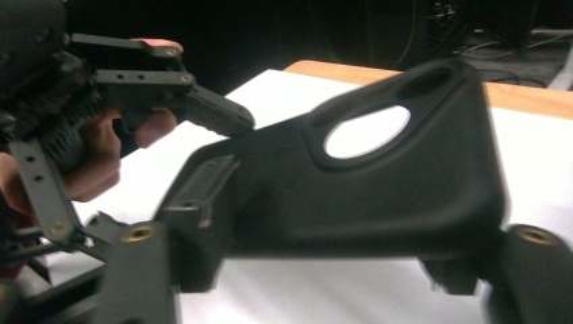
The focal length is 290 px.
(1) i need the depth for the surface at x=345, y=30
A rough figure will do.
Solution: About 155 centimetres.
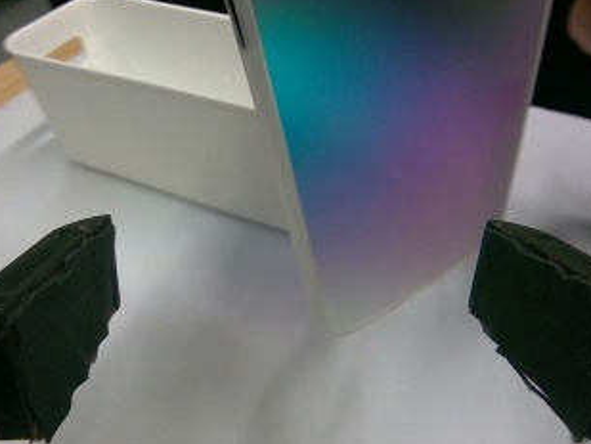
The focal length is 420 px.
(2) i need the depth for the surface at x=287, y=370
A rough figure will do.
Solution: About 22 centimetres.
